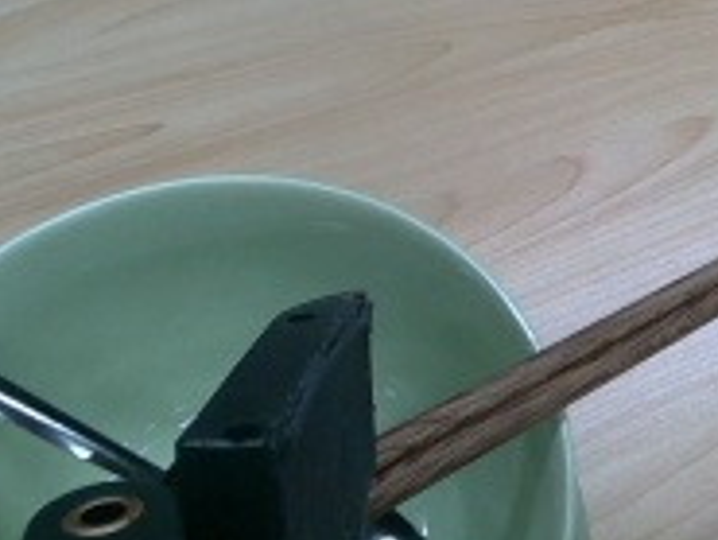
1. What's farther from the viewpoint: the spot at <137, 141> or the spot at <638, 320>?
Looks like the spot at <137, 141>.
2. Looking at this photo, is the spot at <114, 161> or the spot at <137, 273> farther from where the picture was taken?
The spot at <114, 161> is the more distant one.
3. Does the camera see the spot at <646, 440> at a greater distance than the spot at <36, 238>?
Yes
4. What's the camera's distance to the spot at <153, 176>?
The spot at <153, 176> sits about 266mm away.
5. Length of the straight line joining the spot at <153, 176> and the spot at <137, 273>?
Best guess: 92mm.
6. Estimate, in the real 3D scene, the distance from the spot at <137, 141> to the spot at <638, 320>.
About 180mm, straight-line.
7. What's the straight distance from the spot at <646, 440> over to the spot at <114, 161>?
It's about 175mm.
